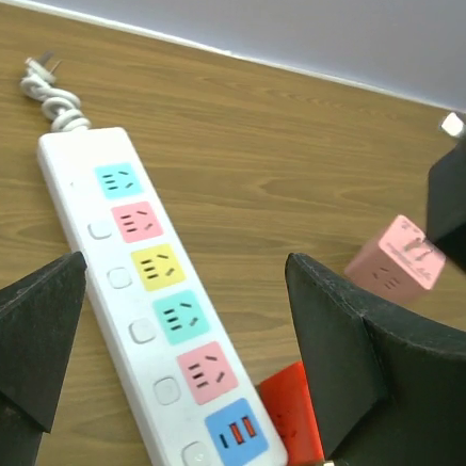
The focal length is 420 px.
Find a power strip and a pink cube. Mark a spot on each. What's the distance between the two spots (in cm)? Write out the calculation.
Power strip: pixel (201, 415), depth ≈ 26.2 cm
Pink cube: pixel (397, 266), depth ≈ 37.1 cm
Offset in the image plane ≈ 19.3 cm
Depth offset = 37.1 − 26.2 = 10.9 cm
Straight-line distance = √(offset in the image plane² + depth offset²) = √(19.3² + 10.9²) = 22.2 cm
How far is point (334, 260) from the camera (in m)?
0.42
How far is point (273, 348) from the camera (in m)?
0.34
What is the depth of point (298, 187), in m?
0.47
